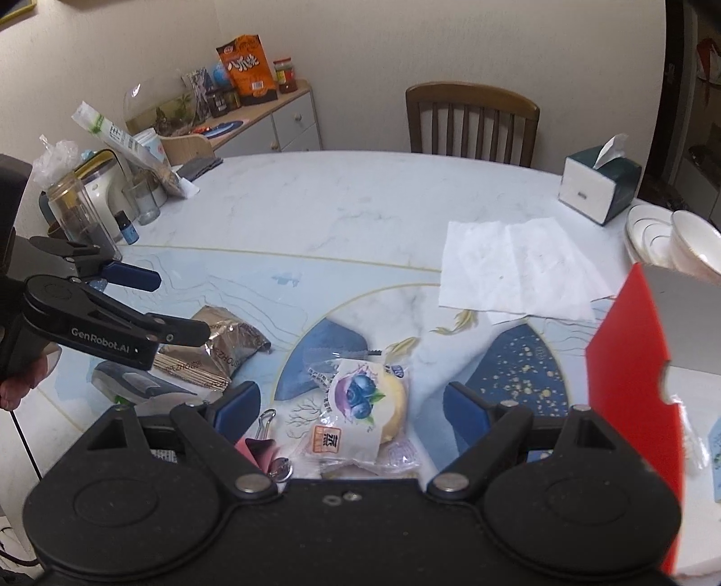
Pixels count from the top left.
In this picture, how far from the camera is the spot at pixel (361,141) in centimetres? -> 118.9 cm
Depth of the spot at pixel (226,49) from the viewer in centimetres? -> 81.8 cm
Identify the one closer to the camera: the spot at pixel (336,246) or the spot at pixel (339,183). -> the spot at pixel (336,246)
How far does the spot at pixel (576,243) lie from the point of view of this shot in centimetres? -> 35.2 cm
Depth reading at the spot at pixel (637,299) in centimetres? -> 16.9 cm
How far from the spot at pixel (576,243) is the spot at pixel (361,141) in centimetres? -> 104.0 cm
Where along the depth axis is the spot at pixel (294,432), counting from the camera in centimetres? -> 24.7 cm
So how far is the spot at pixel (294,432) from the spot at pixel (226,49) in centimetres? -> 118.2 cm
